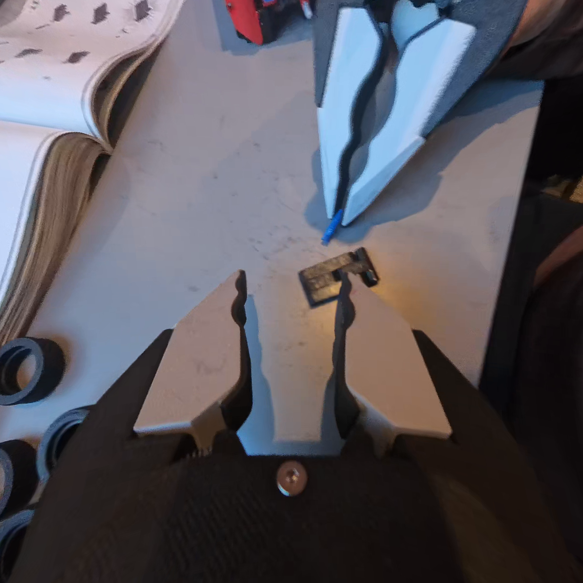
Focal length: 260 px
farther item, the surface at (430, 47) vs the surface at (264, 131)	the surface at (264, 131)
which nearer the surface at (107, 38) vs the surface at (266, 247)	the surface at (266, 247)
lens-to-surface at (369, 357) distance	80 mm
the surface at (552, 400) depth value	169 mm
spatial distance the surface at (552, 400) to the surface at (430, 47)	220 mm
depth reading for the surface at (318, 438)	145 mm
the surface at (264, 131) ↔ the surface at (369, 357) distance	209 mm
